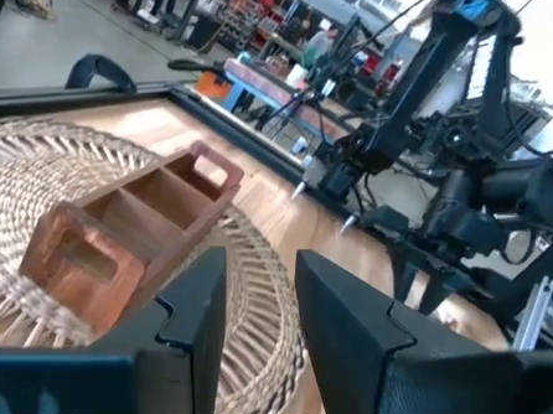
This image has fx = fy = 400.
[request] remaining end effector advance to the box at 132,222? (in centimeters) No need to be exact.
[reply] 21 centimeters
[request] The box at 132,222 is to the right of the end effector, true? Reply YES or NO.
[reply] NO
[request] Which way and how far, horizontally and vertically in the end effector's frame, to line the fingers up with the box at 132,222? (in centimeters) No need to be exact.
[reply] left 9 centimeters and down 8 centimeters
